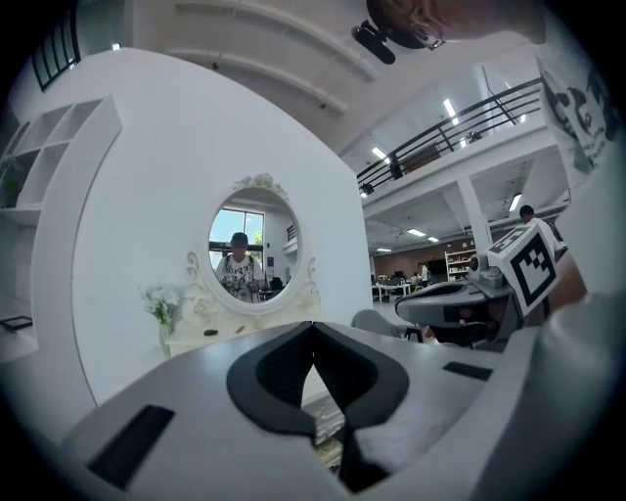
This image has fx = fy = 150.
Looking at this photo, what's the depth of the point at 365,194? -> 3650 mm.
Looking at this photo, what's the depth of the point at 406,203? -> 2543 mm.
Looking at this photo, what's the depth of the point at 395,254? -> 5995 mm.
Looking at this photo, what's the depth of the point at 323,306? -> 819 mm.
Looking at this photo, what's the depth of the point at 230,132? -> 669 mm.
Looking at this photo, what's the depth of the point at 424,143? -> 2156 mm.
